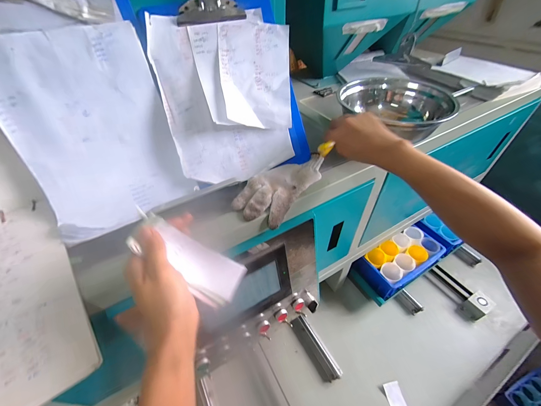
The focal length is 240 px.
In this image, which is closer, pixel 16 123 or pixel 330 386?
pixel 16 123

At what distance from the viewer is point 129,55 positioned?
1.207ft

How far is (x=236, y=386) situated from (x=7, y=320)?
1.964 feet

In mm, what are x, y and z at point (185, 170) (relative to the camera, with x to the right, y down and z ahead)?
(-148, -57, 413)

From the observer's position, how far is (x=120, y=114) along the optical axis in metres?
0.384

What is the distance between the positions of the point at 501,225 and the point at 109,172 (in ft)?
1.865

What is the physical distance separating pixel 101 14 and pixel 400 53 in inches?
31.49

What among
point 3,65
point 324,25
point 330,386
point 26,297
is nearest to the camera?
point 26,297

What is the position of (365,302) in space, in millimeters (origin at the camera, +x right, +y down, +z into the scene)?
(337, 352, 843)

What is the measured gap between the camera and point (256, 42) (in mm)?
437

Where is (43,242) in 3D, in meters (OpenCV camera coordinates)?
(-0.325, 0.056, 0.339)

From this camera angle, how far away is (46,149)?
1.152 ft

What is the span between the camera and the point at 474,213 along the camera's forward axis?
31.2 centimetres

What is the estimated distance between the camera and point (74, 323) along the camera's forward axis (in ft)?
0.869

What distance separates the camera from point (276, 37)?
445 mm

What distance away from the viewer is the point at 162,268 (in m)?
0.232

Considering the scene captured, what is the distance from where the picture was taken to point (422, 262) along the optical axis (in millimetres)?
789

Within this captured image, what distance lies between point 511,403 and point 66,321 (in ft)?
5.625

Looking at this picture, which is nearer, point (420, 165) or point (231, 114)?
point (420, 165)

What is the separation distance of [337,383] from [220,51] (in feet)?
2.903

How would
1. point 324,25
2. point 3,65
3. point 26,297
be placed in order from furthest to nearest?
point 324,25 > point 3,65 > point 26,297

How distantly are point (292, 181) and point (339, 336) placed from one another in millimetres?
594

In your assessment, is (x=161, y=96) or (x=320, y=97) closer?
(x=161, y=96)
